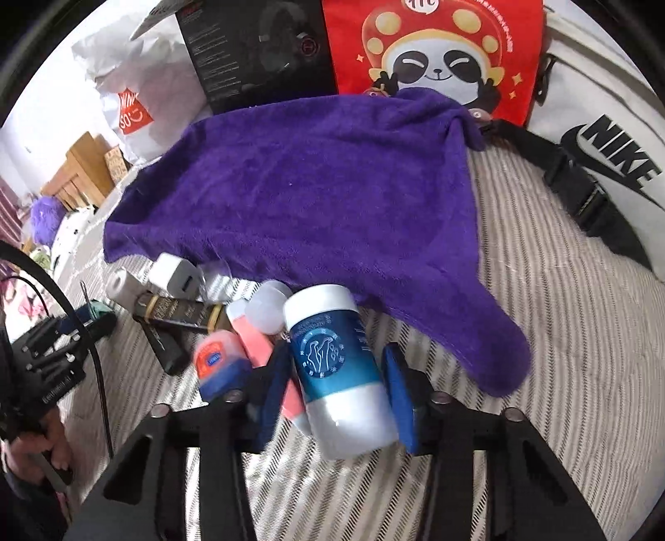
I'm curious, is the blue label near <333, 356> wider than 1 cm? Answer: yes
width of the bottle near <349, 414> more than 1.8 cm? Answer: yes
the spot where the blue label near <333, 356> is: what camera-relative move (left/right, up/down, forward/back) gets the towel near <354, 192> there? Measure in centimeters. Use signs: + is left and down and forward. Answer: +1.4, +9.7, -8.7
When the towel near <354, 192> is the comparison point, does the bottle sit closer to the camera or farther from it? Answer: closer
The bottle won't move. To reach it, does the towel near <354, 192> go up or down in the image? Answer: down
